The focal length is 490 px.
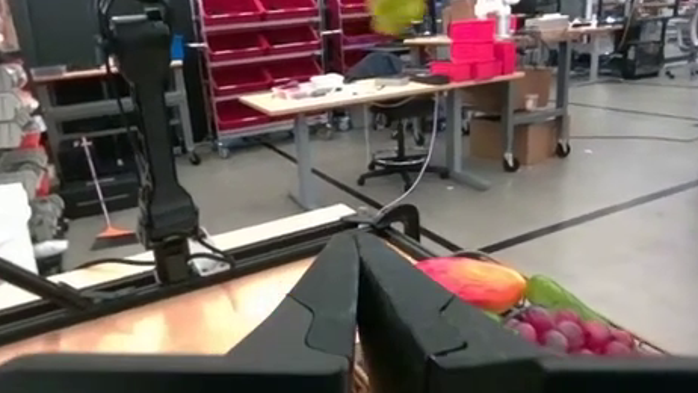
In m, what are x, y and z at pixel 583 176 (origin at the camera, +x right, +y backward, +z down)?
(1.654, -3.612, -0.150)

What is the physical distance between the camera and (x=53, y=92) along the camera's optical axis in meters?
3.552

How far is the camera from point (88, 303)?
0.685 metres

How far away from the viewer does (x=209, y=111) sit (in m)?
4.455

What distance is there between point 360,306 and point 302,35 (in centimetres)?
489.3

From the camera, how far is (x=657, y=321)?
6.785ft

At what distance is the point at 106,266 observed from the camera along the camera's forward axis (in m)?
0.818

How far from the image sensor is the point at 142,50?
59.3 centimetres

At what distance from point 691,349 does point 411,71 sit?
86.52 inches

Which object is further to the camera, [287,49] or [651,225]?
[287,49]

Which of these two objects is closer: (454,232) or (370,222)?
(370,222)

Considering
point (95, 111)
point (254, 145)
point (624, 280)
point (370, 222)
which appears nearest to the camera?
point (370, 222)

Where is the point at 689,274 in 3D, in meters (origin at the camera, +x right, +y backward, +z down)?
(1.545, -2.384, 0.350)

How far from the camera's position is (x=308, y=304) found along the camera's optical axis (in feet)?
0.235

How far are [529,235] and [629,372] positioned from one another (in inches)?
116.55

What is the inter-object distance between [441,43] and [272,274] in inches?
129.70

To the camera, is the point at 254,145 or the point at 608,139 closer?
the point at 608,139

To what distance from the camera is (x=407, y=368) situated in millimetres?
69

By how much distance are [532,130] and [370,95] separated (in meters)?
1.555

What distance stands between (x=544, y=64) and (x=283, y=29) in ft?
7.661

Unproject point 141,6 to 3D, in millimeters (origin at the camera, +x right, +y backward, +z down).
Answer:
(-263, -581, -239)

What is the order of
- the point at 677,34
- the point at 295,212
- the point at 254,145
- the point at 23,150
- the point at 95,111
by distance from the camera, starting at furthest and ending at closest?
the point at 677,34, the point at 254,145, the point at 95,111, the point at 295,212, the point at 23,150

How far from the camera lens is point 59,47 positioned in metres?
3.555
